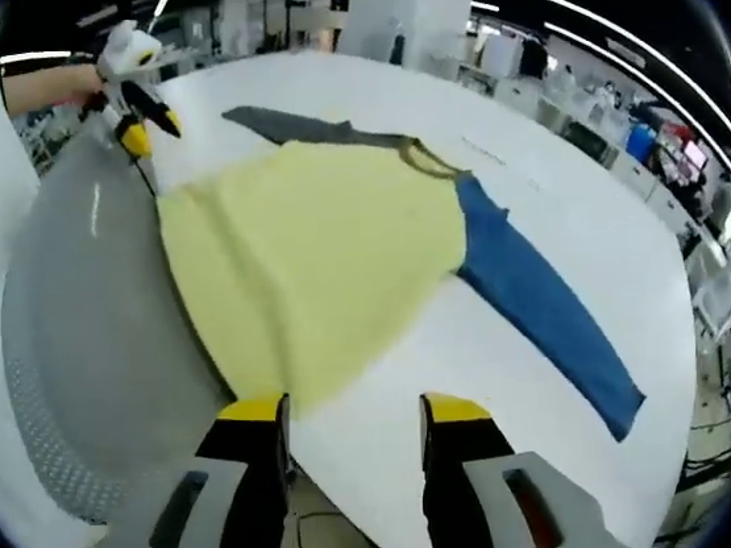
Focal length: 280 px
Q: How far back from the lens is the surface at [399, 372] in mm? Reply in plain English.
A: Somewhere near 217 millimetres.
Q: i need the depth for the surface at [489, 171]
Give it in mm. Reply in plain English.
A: It's roughly 456 millimetres from the lens.
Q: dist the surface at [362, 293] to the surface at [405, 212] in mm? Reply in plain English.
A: Around 135 millimetres, point to point.
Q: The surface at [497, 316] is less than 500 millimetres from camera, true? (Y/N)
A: Y.
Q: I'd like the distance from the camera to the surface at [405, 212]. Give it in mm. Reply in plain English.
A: Around 341 millimetres.
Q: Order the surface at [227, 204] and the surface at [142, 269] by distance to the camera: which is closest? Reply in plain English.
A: That's the surface at [142, 269].
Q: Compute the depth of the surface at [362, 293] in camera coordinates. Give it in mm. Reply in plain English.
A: Estimated at 259 millimetres.
